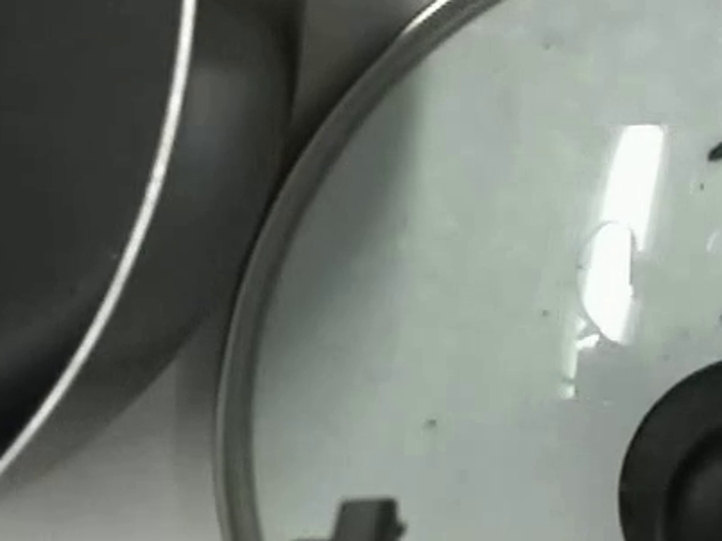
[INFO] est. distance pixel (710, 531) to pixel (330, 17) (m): 0.143
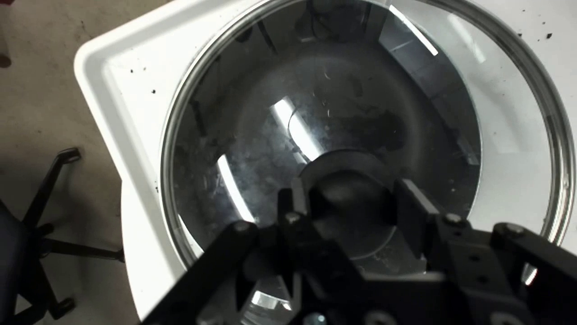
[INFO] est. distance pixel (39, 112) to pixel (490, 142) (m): 1.409
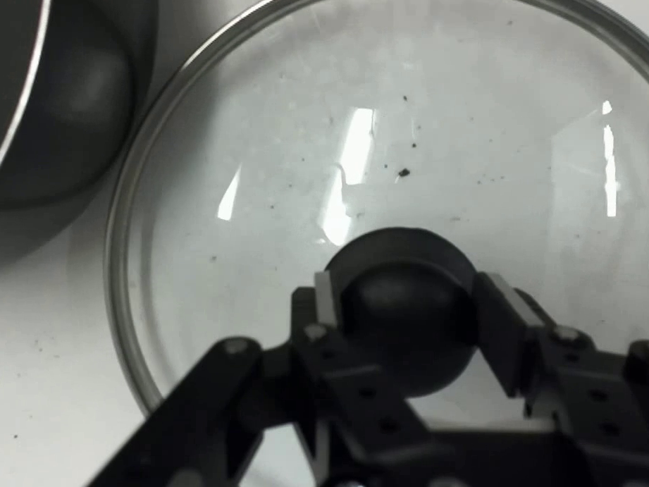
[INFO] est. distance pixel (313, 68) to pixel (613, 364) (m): 0.170
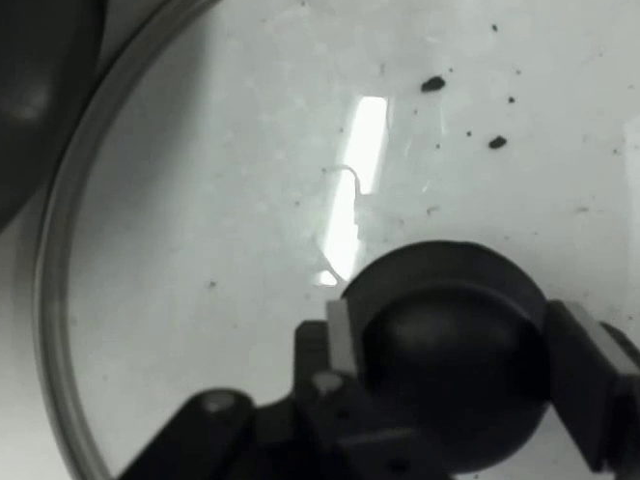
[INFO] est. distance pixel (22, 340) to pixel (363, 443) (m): 0.172
